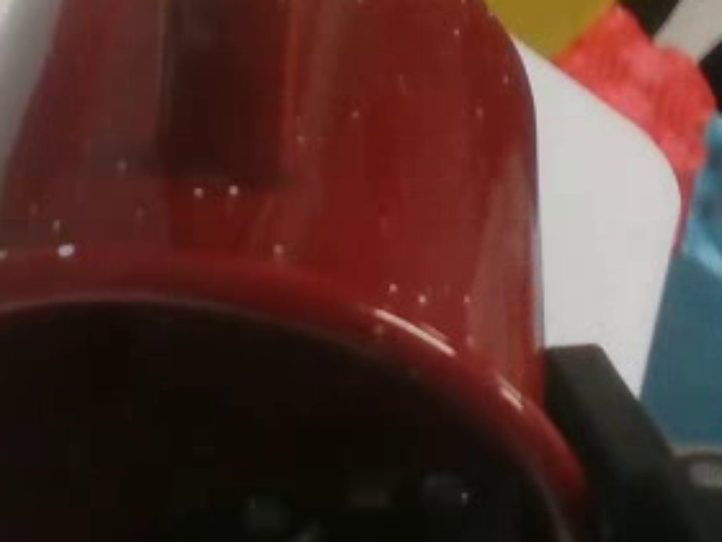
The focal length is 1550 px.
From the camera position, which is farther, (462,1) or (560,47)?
(560,47)

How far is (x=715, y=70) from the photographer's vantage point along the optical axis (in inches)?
49.35

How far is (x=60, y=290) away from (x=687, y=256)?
92.4 centimetres

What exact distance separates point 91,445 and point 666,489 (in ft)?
0.306

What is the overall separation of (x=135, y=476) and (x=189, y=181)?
0.074 m

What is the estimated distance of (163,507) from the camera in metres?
0.210

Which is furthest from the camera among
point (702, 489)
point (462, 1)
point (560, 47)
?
point (560, 47)

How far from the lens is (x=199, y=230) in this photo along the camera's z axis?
14.3 cm

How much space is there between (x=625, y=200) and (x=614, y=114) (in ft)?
0.144

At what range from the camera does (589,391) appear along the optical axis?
0.539ft

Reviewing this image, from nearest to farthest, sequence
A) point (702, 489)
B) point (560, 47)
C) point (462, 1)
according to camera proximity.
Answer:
point (702, 489), point (462, 1), point (560, 47)

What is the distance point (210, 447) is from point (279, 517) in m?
0.074

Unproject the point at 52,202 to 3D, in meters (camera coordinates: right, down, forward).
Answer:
(-0.030, -0.007, 0.149)

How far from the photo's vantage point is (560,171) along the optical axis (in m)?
0.595

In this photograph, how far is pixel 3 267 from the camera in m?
0.142

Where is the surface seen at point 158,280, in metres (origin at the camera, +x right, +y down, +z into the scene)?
(-0.018, 0.001, 0.139)

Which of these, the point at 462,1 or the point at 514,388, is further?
the point at 462,1

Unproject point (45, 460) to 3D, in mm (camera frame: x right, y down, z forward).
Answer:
(-42, 25, 206)

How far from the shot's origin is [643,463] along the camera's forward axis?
0.149 meters

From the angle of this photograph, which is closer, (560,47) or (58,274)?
(58,274)

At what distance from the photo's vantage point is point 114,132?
156 millimetres

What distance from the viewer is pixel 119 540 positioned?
0.207 meters

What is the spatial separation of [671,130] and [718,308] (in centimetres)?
12.3
